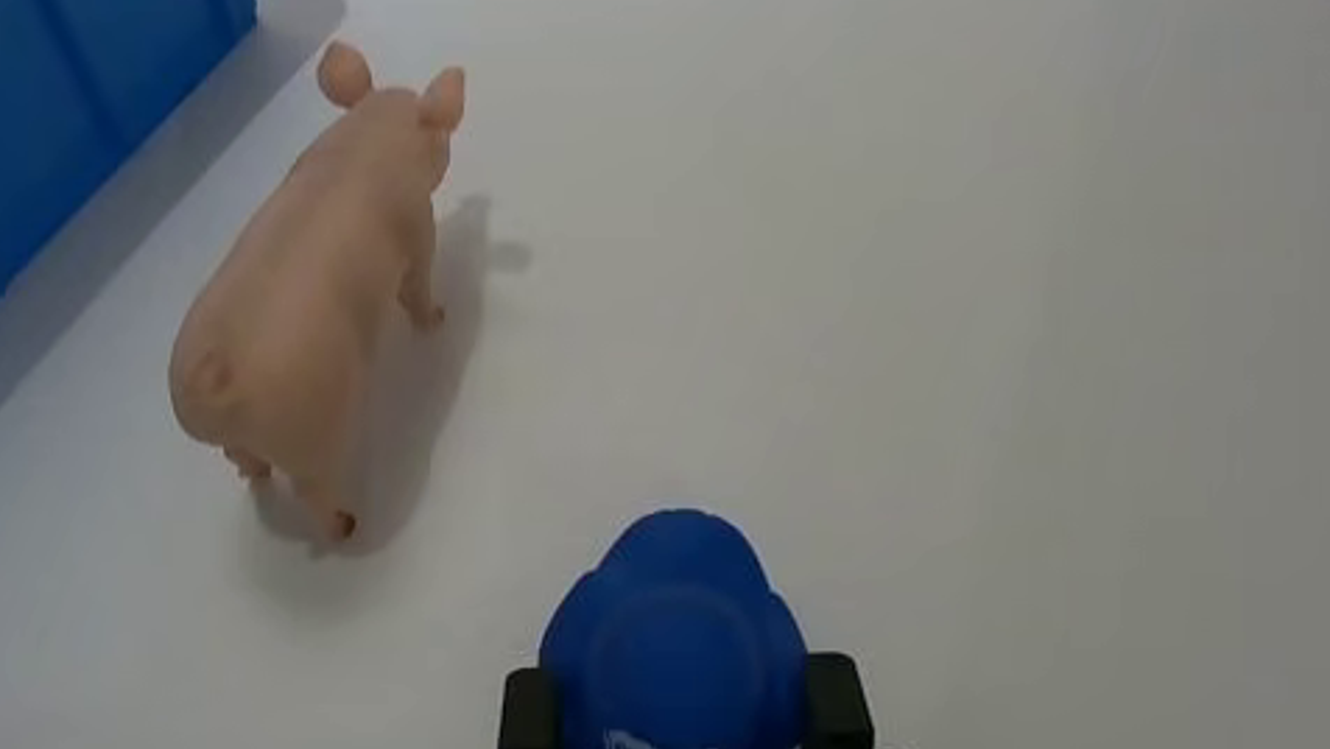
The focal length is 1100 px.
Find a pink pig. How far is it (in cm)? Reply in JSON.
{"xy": [272, 356], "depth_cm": 17.0}
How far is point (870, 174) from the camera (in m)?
0.264
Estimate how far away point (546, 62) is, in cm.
28.7
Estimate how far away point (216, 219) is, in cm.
25.2
